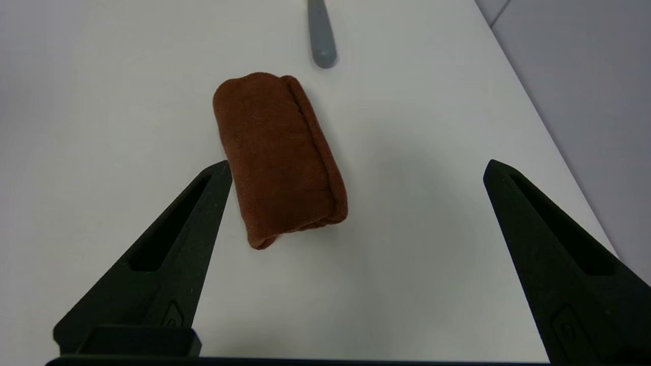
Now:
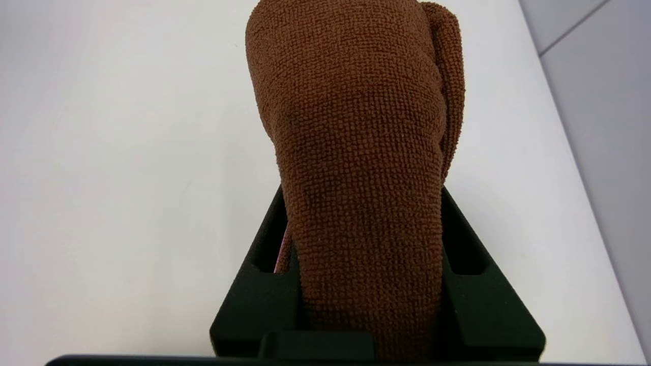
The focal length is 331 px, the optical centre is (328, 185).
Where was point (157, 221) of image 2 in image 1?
hidden
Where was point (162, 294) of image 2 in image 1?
hidden
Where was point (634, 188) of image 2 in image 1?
[592, 125]
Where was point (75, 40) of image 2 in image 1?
[69, 99]
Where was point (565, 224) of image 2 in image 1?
[539, 172]
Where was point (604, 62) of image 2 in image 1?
[542, 16]
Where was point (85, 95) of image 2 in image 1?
[85, 143]
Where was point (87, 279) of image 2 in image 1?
hidden
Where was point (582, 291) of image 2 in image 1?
hidden
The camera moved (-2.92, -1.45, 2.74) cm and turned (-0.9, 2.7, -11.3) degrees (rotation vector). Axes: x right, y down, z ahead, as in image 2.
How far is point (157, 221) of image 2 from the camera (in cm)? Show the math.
Same point in image 1: hidden, so can't triangulate
Depth by eye ≈ 22.5 cm
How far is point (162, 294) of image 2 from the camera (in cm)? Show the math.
Same point in image 1: hidden, so can't triangulate
Depth by eye ≈ 21.3 cm
